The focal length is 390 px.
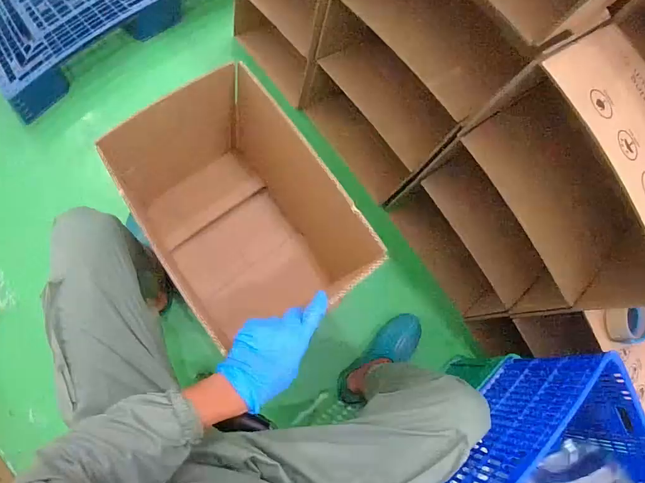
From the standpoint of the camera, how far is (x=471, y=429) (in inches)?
17.97

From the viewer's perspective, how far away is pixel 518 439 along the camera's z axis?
0.52 metres

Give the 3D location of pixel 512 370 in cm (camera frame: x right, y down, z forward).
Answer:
(41.4, 26.8, 73.2)

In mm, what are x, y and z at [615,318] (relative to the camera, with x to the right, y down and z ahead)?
(556, 127, 567)

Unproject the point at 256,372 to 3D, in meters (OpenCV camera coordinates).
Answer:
(-0.072, 0.141, 0.400)

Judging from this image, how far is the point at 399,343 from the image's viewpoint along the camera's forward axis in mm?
914

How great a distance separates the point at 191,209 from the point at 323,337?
43.4cm

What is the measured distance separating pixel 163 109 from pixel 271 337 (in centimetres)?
35.6

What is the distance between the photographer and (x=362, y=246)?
0.79 metres

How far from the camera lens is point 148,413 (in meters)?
0.33

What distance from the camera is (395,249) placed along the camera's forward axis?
101.3 centimetres

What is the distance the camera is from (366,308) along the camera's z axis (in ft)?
3.16

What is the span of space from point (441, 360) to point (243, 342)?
742 millimetres

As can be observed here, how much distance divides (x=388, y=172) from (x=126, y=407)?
0.79m

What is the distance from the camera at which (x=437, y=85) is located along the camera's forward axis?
1.973 feet

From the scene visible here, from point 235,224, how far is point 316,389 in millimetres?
454

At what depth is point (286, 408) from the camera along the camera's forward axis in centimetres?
88.6
